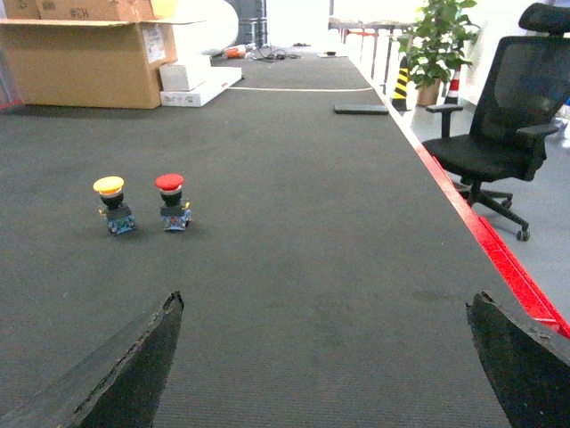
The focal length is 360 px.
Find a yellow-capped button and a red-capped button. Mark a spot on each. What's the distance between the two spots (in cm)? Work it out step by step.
Yellow-capped button: at (109, 185), depth ≈ 48.8 cm
Red-capped button: at (169, 182), depth ≈ 49.6 cm
Offset in the image plane ≈ 7.9 cm
Depth offset = 49.6 − 48.8 = 0.8 cm
Distance = √(offset in the image plane² + depth offset²) = √(7.9² + 0.8²) = 7.9 cm
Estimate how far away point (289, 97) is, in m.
1.30
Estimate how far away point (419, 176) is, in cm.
73.2
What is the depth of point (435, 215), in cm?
59.1
